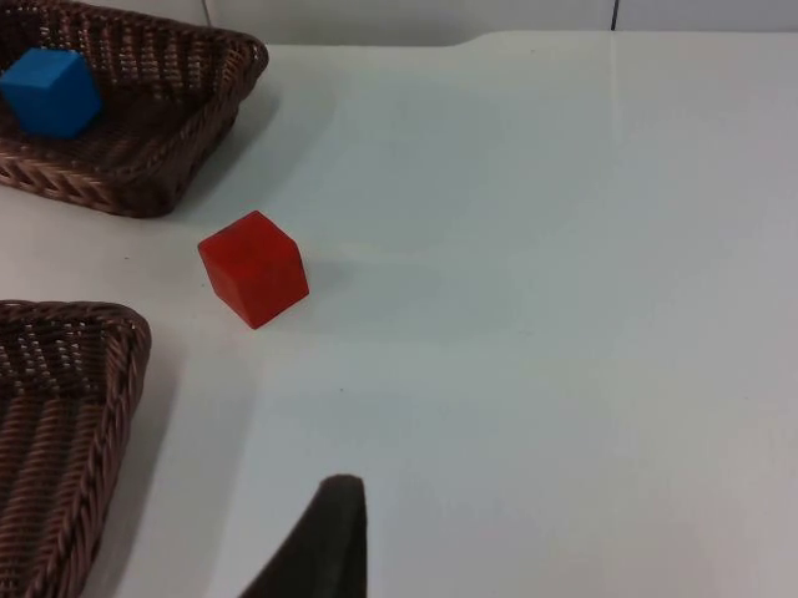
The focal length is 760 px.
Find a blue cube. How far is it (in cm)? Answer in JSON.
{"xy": [48, 87], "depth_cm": 59.5}
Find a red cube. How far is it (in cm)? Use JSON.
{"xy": [251, 258], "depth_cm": 48.6}
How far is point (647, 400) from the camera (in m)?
0.451
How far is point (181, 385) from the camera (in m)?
0.483
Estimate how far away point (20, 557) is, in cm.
39.8
